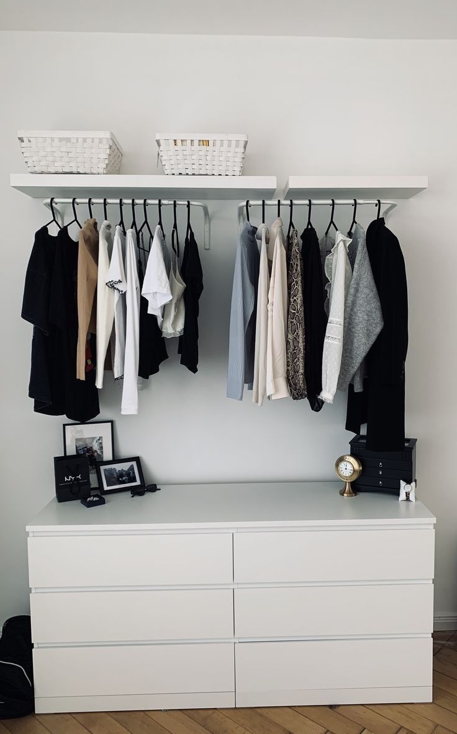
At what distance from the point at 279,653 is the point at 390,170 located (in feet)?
7.24

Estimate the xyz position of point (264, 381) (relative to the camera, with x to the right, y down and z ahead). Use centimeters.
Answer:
(14, 6, 205)

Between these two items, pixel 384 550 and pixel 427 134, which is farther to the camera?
pixel 427 134

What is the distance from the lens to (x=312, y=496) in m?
2.34

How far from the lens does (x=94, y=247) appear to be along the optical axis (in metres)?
2.12

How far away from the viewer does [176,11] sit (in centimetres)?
218

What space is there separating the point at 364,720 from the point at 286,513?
33.2 inches

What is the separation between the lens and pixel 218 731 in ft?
6.48

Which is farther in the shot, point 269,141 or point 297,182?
point 269,141

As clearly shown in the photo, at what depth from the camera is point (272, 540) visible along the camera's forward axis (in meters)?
2.07

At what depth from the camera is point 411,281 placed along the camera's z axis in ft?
8.24

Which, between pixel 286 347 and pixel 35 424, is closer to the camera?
pixel 286 347

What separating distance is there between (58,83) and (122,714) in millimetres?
2755

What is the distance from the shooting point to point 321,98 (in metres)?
2.43

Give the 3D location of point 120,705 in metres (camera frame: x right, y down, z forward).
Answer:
(-0.44, 1.37, 2.09)

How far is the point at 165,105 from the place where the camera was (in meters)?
2.41

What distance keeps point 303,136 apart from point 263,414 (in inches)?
52.8

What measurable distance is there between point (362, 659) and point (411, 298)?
63.9 inches

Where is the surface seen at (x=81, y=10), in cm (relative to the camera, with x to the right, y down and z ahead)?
(-62, -150, 217)

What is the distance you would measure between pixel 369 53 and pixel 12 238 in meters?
1.89

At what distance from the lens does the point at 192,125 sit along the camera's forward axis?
2416 millimetres
